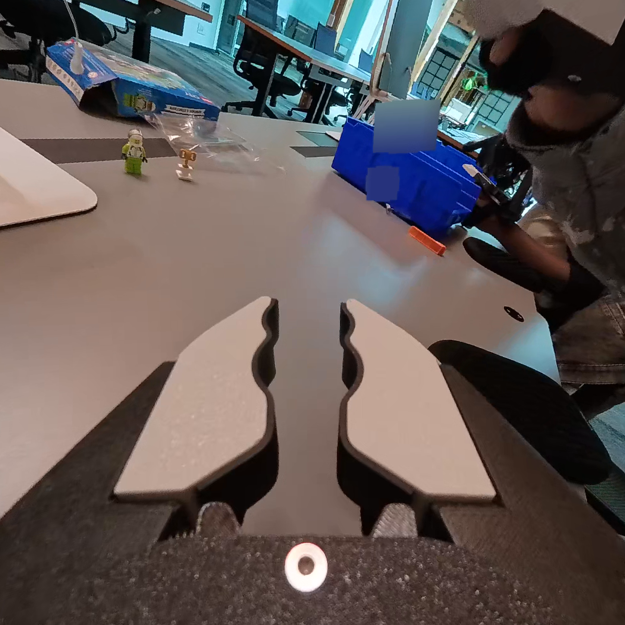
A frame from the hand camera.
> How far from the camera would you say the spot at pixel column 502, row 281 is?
That's 25.9 in.
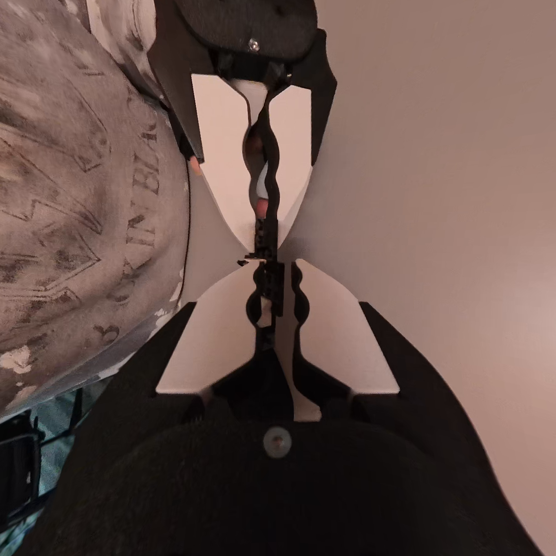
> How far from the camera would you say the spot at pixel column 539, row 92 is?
That's 5.7 in.
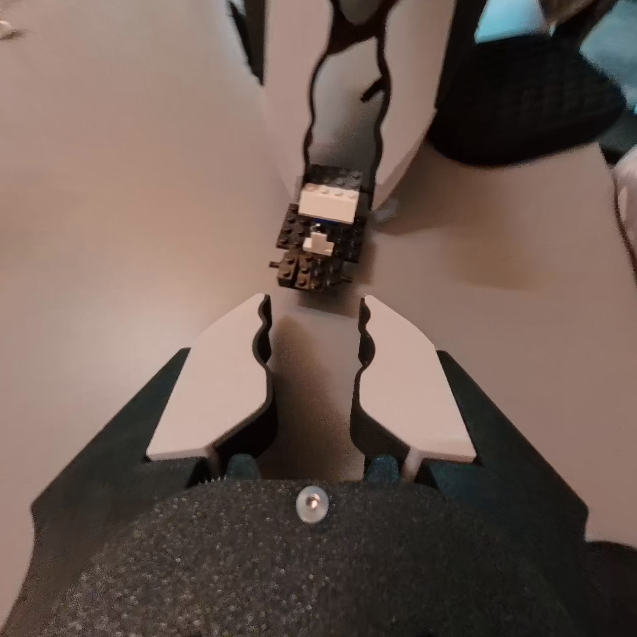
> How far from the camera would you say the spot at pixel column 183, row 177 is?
That's 7.6 in.
